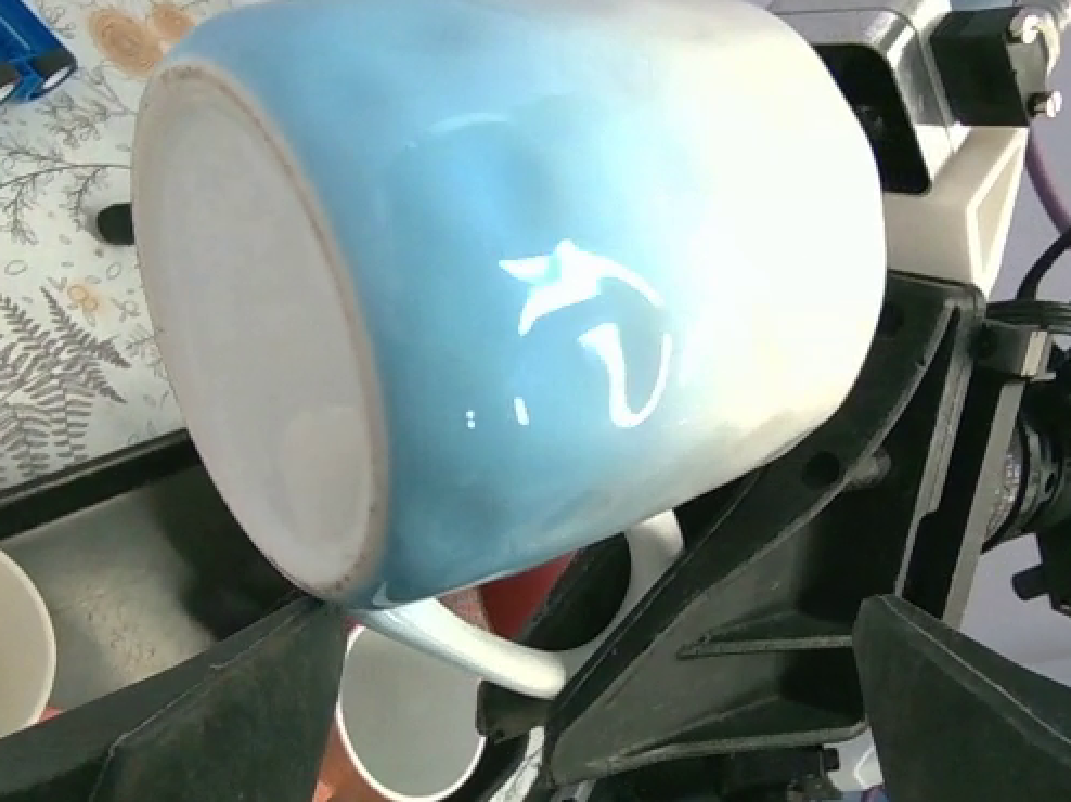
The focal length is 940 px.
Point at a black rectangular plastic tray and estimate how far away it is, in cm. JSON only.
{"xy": [150, 573], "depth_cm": 41.7}
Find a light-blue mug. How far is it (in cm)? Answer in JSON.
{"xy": [508, 196], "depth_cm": 9.8}
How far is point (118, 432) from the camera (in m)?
0.427
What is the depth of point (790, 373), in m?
0.130
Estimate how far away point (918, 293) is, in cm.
18.4
